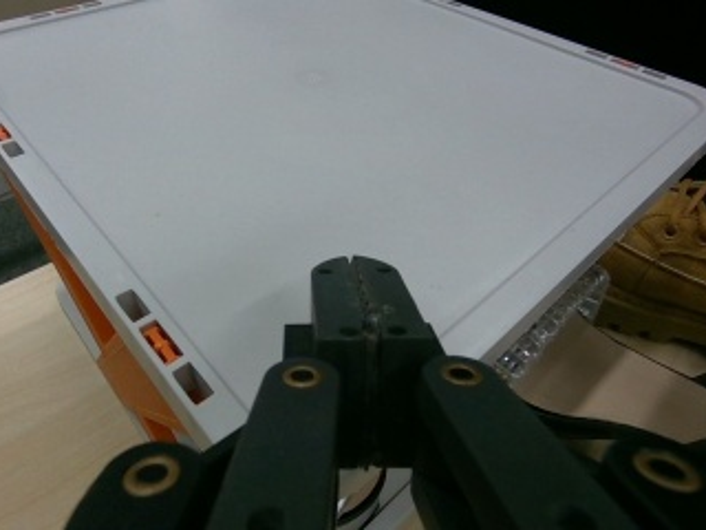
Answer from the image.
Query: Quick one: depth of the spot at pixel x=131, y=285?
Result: 4.4 in.
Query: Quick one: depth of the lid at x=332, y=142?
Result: 6.6 in.
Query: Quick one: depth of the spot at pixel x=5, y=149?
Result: 5.7 in.
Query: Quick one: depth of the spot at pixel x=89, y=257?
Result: 4.6 in.
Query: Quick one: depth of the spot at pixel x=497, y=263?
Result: 5.2 in.
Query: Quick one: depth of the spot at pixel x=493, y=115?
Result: 7.5 in.
